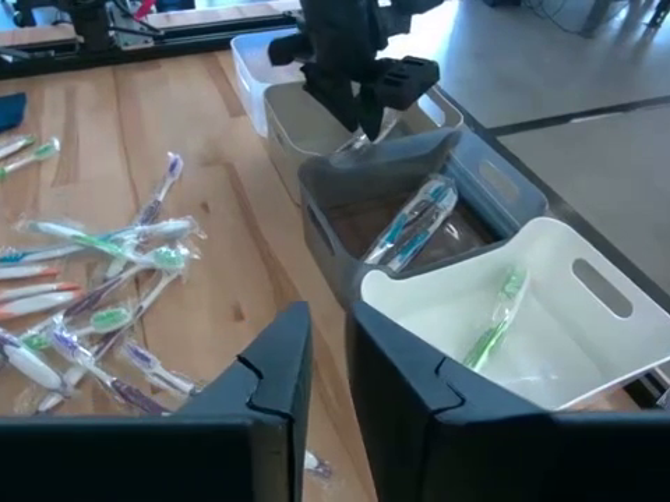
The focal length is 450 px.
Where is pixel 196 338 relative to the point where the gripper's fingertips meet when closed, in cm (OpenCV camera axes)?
(-12.0, 5.7, 27.2)

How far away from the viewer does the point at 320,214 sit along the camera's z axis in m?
0.389

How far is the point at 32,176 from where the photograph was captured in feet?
1.620

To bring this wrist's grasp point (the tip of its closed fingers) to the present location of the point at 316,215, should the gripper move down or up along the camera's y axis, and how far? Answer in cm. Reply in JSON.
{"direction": "up", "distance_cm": 4.8}

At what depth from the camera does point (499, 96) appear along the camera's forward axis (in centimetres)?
232.5

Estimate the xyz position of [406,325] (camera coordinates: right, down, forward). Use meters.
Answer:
(0.062, 0.065, 0.407)

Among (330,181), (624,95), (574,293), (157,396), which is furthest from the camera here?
(624,95)

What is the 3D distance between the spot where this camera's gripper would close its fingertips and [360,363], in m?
0.018

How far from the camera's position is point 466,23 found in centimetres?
294.1

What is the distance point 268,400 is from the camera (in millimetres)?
61

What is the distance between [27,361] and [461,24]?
317.2cm

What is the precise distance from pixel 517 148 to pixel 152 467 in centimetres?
220.5

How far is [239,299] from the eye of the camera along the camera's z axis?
41.3cm

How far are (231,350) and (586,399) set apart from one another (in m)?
0.263

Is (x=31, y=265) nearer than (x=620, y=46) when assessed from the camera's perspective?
Yes

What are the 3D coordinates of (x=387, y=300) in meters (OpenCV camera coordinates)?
(0.041, 0.040, 0.374)

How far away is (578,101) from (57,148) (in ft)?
8.086

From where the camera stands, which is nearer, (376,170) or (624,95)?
(376,170)

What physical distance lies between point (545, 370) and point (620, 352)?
56 millimetres

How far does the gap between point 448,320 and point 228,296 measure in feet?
0.656

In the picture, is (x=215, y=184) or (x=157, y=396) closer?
(x=157, y=396)

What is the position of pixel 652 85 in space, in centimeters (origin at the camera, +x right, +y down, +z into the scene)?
(164.1, -86.0, 248.9)

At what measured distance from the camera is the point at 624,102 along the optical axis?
2.363 metres

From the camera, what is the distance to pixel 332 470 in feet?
1.064

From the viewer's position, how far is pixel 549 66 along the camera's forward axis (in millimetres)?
2579

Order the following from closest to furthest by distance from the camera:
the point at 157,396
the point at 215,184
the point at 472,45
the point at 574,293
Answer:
the point at 157,396 → the point at 574,293 → the point at 215,184 → the point at 472,45

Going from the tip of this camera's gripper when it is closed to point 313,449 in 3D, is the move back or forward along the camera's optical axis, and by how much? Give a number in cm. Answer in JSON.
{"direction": "forward", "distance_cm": 22.2}
